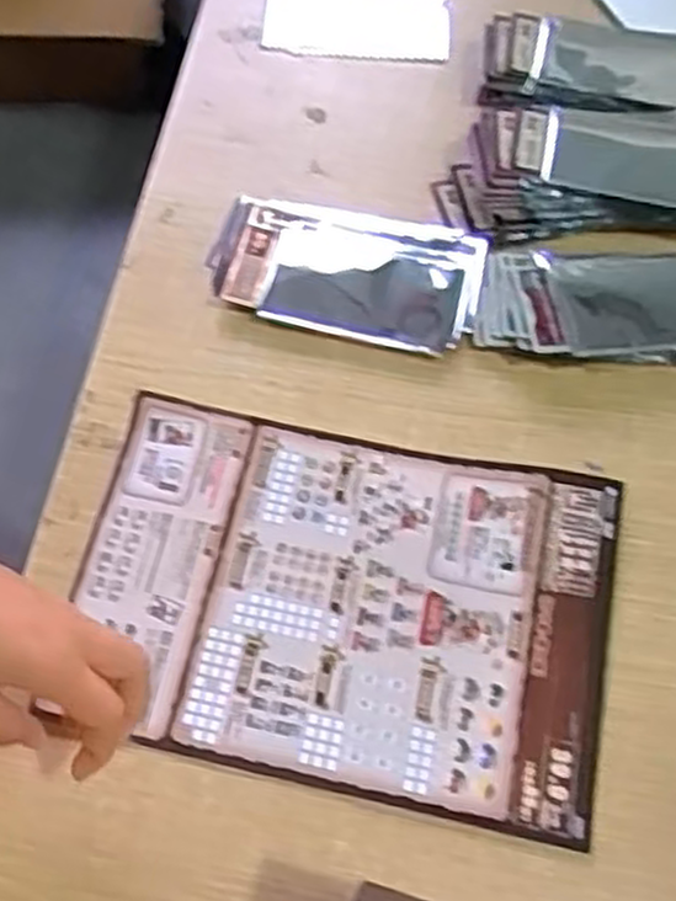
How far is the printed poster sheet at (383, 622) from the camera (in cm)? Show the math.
Opposite edges: (77, 570), (605, 668)
Actual size ≈ 30.1 cm
Size in pixels = √((605 − 77)² + (668 − 570)²) = 537 px
Focal length ≈ 950 px
Depth = focal length × actual size / size in pixels = 950 × 30.1 / 537 = 53.2 cm
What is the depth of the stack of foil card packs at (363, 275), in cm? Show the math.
Opposite edges: (212, 247), (478, 300)
Actual size ≈ 17.8 cm
Size in pixels = √((478 − 212)² + (300 − 247)²) = 271 px
Depth = focal length × actual size / size in pixels = 950 × 17.8 / 271 = 62.4 cm
